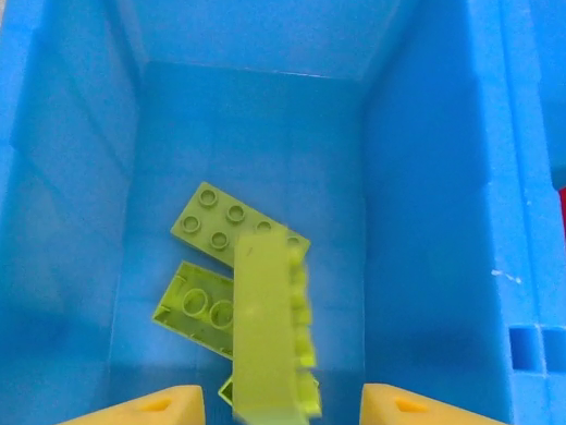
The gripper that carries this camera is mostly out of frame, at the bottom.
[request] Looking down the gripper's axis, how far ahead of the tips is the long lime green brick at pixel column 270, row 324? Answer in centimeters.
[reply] ~6.8 cm
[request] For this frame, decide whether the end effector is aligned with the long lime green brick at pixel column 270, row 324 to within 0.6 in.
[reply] no
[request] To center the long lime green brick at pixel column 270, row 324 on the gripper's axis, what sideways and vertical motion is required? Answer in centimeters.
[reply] left: 0.4 cm; down: 2.6 cm
